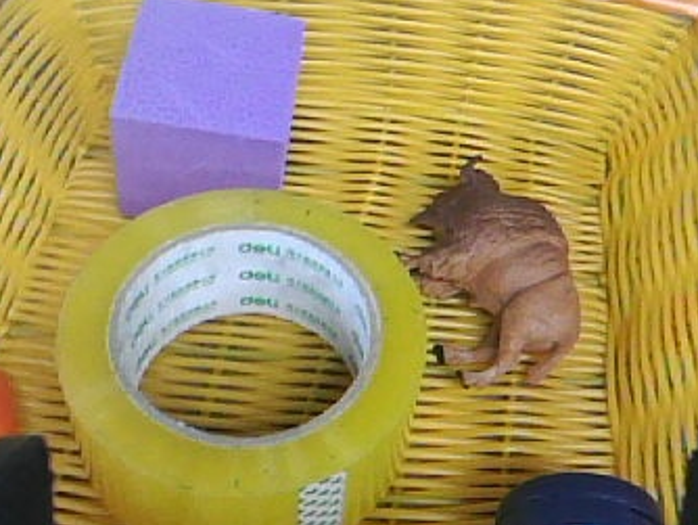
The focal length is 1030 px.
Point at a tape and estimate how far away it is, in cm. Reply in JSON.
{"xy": [216, 498], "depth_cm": 27.8}
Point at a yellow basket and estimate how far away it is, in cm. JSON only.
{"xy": [596, 86], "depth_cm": 43.5}
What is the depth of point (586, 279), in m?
0.395
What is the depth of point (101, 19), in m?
0.411
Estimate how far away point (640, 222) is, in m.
0.394
